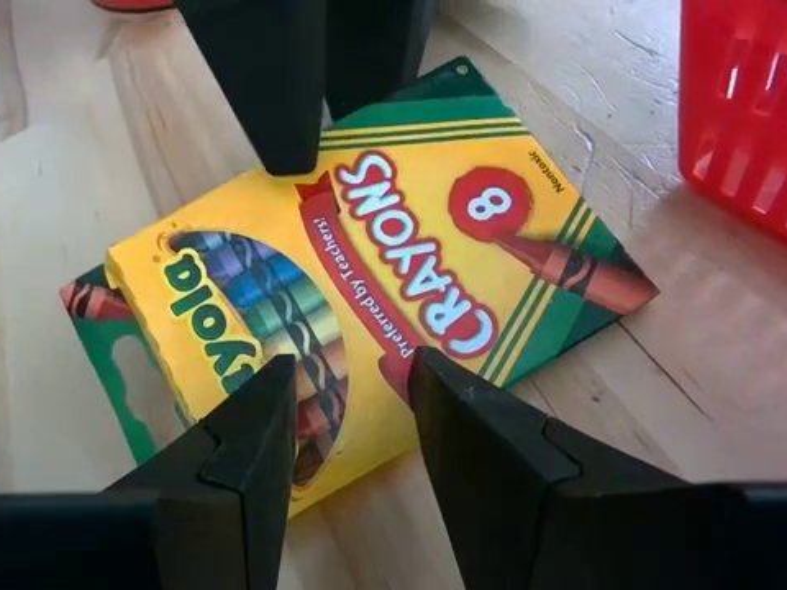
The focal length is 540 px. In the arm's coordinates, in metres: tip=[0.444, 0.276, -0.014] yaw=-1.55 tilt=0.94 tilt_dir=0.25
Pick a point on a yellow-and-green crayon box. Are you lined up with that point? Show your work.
Yellow-and-green crayon box: pixel (436, 245)
Spot straight below the gripper: (366, 384)
Offset right in the picture ~ 0.018 m
Offset up in the picture ~ 0.028 m
Picture right, in the arm's axes = (cos(yaw), sin(yaw)) = (cos(-1.55), sin(-1.55)) = (0.021, -1.000)
Picture up, in the arm's axes = (-sin(yaw), cos(yaw)) = (1.000, 0.021)
Move = offset right * picture right + offset up * picture up = 0.018 * (0.021, -1.000) + 0.028 * (1.000, 0.021) = (0.028, -0.017) m
Goal = tip + move = (0.444, 0.276) + (0.028, -0.017) = (0.472, 0.259) m
Distance to move = sqrt(0.028**2 + (-0.017)**2) = 0.033 m
Lined up (within 0.02 m)? 0.033 >= 0.02, so no
